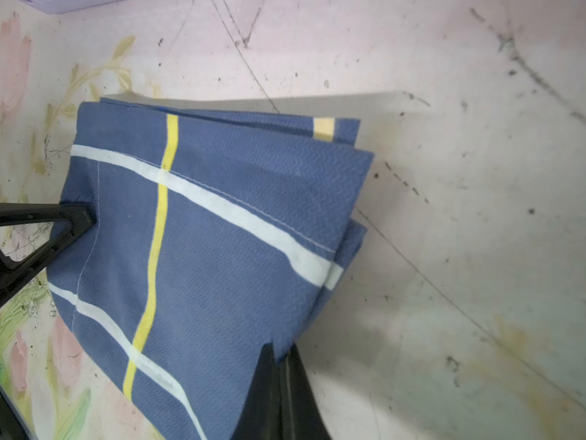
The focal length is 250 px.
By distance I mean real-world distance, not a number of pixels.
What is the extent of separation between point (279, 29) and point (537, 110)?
10.8 centimetres

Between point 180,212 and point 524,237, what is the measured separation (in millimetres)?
140

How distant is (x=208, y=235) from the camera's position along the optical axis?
0.11m

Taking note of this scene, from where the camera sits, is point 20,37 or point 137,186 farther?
point 20,37

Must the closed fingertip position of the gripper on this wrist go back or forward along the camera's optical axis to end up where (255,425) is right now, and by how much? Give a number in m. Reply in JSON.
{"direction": "back", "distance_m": 0.035}

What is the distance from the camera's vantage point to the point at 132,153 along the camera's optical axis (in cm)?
14.5

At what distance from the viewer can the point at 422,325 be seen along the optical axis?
0.10m

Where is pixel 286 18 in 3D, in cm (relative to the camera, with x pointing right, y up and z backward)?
(-0.4, 9.2, -11.9)

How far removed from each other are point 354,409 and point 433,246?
0.07 meters

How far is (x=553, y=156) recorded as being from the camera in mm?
84

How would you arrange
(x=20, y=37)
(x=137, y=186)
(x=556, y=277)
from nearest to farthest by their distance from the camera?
(x=556, y=277) < (x=137, y=186) < (x=20, y=37)

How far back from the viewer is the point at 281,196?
0.310 feet

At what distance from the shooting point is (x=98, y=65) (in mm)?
188

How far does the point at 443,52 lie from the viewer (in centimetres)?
9.4

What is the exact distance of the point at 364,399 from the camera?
0.11 m

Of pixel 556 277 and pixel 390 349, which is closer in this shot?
pixel 556 277

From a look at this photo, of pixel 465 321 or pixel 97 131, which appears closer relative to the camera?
pixel 465 321

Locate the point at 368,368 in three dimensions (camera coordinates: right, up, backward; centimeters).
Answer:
(3.1, -5.8, -10.8)

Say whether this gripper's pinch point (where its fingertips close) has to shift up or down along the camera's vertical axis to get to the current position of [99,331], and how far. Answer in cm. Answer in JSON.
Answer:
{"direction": "down", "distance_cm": 2.4}

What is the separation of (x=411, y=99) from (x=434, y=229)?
0.05 m

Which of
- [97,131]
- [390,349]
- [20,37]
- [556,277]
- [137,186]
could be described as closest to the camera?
[556,277]

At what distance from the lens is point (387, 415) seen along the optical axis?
10.5cm

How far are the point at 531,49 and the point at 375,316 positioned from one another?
0.333 feet

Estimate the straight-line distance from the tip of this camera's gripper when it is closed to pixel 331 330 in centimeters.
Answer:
3.0

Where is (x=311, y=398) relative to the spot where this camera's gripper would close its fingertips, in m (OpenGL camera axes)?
(0.011, 0.003, 0.026)

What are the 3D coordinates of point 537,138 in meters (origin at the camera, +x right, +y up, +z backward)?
(0.078, 0.025, -0.085)

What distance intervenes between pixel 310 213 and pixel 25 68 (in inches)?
14.84
